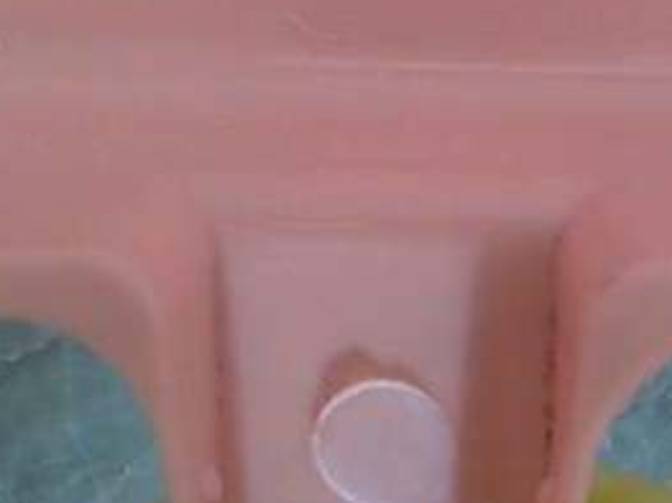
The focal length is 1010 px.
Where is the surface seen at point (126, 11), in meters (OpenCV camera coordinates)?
(-0.018, -0.020, 0.083)

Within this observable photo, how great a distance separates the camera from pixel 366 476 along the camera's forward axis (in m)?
0.064

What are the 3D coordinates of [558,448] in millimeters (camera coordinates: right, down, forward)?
(13, 12, 61)

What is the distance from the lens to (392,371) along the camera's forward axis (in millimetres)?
62

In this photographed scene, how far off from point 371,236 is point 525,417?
15 mm

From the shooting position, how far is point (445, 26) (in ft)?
0.265

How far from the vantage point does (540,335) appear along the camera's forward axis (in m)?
0.061

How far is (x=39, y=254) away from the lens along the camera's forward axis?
0.178 ft

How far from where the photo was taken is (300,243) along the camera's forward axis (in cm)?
6.0

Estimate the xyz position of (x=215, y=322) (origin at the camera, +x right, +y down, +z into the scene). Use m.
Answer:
(-0.007, 0.004, 0.062)

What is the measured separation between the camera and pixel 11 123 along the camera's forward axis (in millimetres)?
74

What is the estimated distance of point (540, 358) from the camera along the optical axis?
6.2 cm

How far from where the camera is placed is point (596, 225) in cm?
5.9
